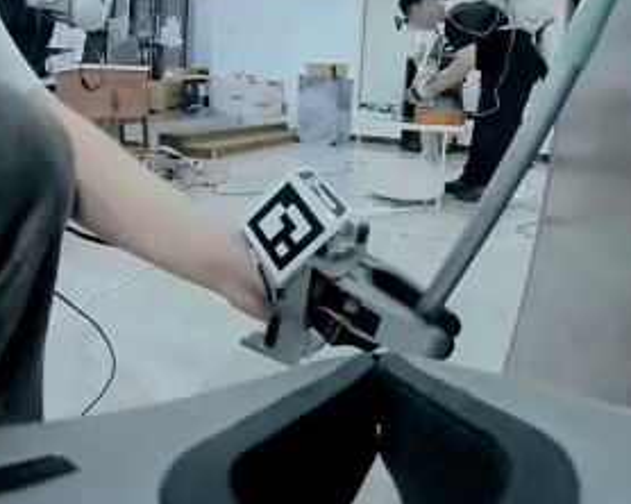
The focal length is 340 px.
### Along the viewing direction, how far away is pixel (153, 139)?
3.19 m.

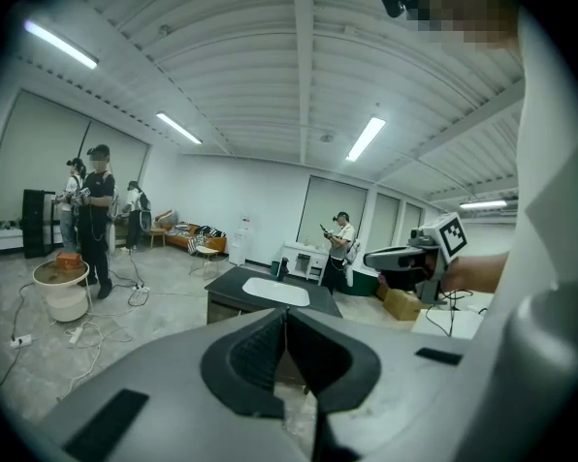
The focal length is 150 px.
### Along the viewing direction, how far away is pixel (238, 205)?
3.74 m.

